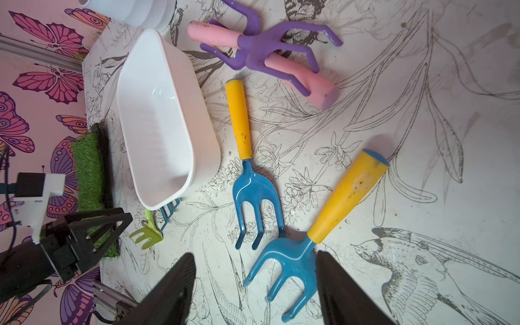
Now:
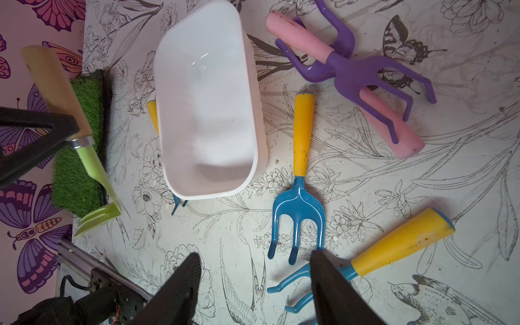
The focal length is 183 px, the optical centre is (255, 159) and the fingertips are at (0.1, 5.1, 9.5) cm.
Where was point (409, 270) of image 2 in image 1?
[367, 224]
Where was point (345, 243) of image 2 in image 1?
[302, 214]
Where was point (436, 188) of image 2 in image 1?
[367, 128]
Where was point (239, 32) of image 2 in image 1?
[162, 50]
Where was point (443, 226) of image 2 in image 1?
[371, 163]
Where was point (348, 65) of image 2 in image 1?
[253, 41]
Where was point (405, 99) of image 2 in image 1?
[305, 51]
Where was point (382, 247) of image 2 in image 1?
[328, 205]
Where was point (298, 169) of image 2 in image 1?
[241, 152]
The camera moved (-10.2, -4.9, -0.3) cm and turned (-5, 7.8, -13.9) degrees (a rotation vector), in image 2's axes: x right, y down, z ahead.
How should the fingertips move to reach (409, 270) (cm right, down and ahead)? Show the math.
Same point in image 1: (367, 224)
Lens distortion: small
Without the rotation = (367, 224) rotated by (5, -7.8, 13.9) degrees = (318, 223)
Shift in x = 318 - 409 = -91 px
Pixels from centre = 318 - 255 = 63 px
Depth = (focal length * move right - pixels from centre * move ahead) / shift = (183 * (-10.2) - 63 * (-0.3)) / (-91) = (-1866.6 - (-18.9)) / (-91) = -1847.7 / (-91) = 20.3 cm
Right of the camera: about 17.1 cm
Down from the camera: about 11.5 cm
From the fingertips = (right, down, depth) - fingertips = (17.1, 11.5, 20.3) - (0.1, 5.1, 9.5) = (17.0, 6.4, 10.8) cm
Between the fingers? no
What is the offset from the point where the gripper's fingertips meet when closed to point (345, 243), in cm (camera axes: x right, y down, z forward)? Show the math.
Same point in image 1: (302, 214)
Lens distortion: small
Without the rotation = (302, 214) rotated by (5, -7.8, 13.9) degrees = (264, 202)
Shift in x = 264 - 345 = -81 px
Pixels from centre = 264 - 255 = 9 px
Depth = (focal length * move right - pixels from centre * move ahead) / shift = (183 * (-10.2) - 9 * (-0.3)) / (-81) = (-1866.6 - (-2.7)) / (-81) = -1863.9 / (-81) = 23.0 cm
Right of the camera: about 11.4 cm
Down from the camera: about 9.9 cm
From the fingertips = (right, down, depth) - fingertips = (11.4, 9.9, 23.0) - (0.1, 5.1, 9.5) = (11.3, 4.8, 13.5) cm
Between the fingers? no
